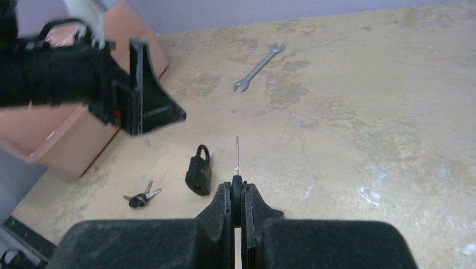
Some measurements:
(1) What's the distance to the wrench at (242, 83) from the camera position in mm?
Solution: 560 mm
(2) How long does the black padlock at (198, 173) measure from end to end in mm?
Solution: 88 mm
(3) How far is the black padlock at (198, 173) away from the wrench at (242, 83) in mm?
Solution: 253 mm
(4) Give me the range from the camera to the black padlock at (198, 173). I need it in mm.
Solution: 400 mm
